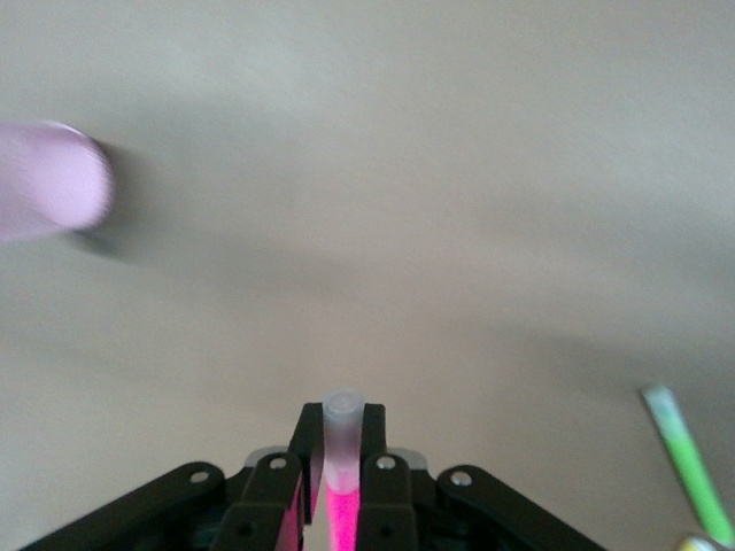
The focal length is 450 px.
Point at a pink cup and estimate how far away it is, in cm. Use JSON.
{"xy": [54, 171], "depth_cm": 30.3}
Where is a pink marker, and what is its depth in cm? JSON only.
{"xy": [342, 404], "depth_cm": 15.1}
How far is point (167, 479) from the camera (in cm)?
11.0
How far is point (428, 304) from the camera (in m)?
0.326
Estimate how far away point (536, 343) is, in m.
0.319
